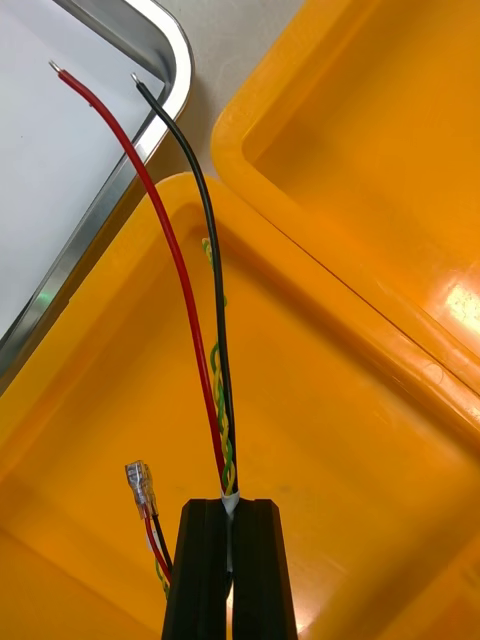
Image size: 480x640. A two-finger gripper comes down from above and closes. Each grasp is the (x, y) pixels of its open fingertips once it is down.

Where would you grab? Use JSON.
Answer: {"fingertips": [[79, 120], [110, 85]]}

